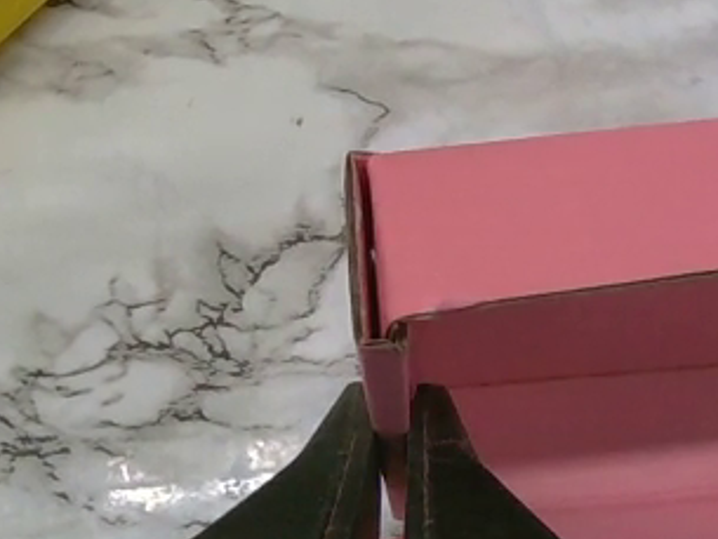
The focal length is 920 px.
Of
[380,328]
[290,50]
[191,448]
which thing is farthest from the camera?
[290,50]

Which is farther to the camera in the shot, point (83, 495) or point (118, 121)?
point (118, 121)

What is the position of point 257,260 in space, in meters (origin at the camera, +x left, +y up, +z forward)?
(0.021, 0.002, 0.200)

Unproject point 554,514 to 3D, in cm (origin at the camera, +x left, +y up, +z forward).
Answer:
(-3.6, -4.4, 16.4)

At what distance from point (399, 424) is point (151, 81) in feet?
0.41

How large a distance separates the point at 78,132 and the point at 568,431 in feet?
0.42

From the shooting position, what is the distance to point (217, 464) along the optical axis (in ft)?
0.62

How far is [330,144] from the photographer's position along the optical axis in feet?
0.67

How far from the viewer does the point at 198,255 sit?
0.20 m

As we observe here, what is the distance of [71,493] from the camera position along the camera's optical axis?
192mm

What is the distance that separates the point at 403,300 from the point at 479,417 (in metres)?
0.08

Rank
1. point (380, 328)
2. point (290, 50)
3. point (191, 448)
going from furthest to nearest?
point (290, 50) → point (191, 448) → point (380, 328)

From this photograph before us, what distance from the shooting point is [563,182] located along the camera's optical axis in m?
0.10

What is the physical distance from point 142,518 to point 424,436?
0.303 ft

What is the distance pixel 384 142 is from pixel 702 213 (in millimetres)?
113

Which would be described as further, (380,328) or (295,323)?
(295,323)

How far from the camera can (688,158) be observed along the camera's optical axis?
0.10m

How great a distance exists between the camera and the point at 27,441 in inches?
7.76

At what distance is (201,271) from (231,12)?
0.06 metres

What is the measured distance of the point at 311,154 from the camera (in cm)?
20.6

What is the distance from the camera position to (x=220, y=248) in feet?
0.67

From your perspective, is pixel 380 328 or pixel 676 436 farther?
pixel 676 436

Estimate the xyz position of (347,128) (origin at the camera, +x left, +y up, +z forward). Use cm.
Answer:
(0.2, 3.1, 20.6)
